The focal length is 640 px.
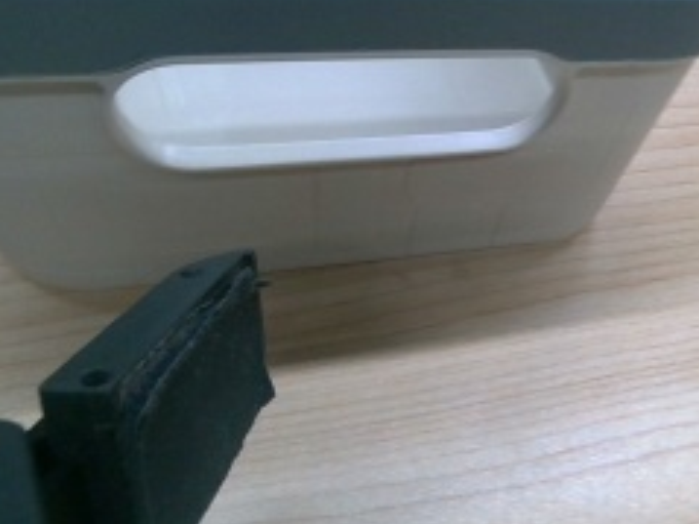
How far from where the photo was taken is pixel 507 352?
0.167 m

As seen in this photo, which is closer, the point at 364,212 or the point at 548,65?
the point at 548,65

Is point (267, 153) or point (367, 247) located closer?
point (267, 153)

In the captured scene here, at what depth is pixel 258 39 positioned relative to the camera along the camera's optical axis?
108 millimetres

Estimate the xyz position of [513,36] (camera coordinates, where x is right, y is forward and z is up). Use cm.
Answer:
(3.0, 11.3, 4.1)

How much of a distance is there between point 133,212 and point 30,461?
0.090 meters

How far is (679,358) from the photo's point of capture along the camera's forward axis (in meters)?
0.167

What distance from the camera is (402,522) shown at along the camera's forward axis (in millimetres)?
142

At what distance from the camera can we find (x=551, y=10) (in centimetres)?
10.9

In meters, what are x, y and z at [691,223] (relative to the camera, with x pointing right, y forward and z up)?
(0.114, 0.197, 0.013)

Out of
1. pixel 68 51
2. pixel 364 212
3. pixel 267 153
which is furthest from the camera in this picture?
pixel 364 212

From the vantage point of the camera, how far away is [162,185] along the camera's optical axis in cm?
14.1

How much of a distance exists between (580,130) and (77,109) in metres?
0.104

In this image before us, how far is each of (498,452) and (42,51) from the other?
12.3 centimetres

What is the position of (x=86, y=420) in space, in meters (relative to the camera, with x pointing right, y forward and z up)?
(-0.025, 0.067, -0.015)

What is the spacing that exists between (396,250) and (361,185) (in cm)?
3.4

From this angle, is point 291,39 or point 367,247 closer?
point 291,39

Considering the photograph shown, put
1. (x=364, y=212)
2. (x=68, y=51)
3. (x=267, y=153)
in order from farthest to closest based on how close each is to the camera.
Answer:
(x=364, y=212) > (x=267, y=153) > (x=68, y=51)

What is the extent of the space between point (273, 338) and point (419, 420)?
0.043 meters

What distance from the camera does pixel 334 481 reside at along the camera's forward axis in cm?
14.8

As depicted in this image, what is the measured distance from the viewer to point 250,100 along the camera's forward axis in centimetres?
22.3

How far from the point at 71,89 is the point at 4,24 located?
1.4cm

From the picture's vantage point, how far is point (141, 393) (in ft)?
0.229
